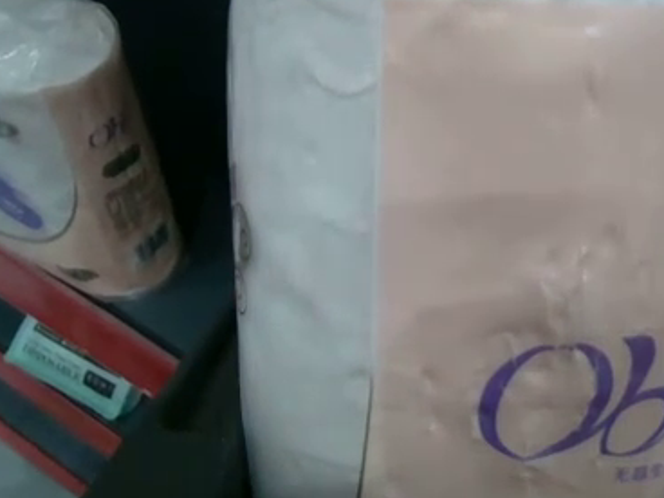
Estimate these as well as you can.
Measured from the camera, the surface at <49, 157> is 0.32 m away.
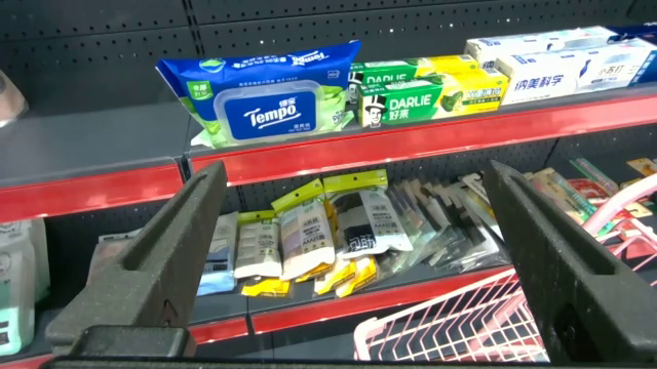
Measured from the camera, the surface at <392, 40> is 0.67 m away.
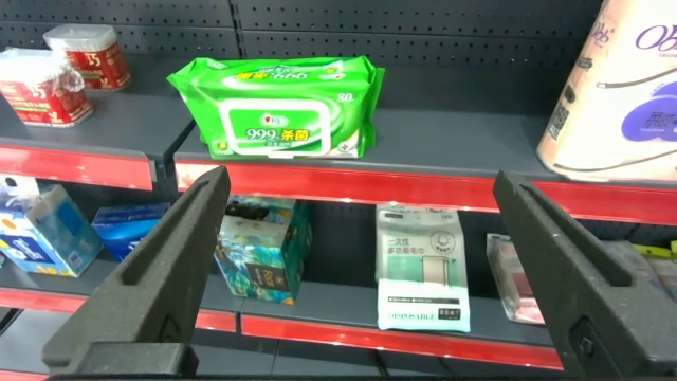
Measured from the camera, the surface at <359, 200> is 0.41 m away.
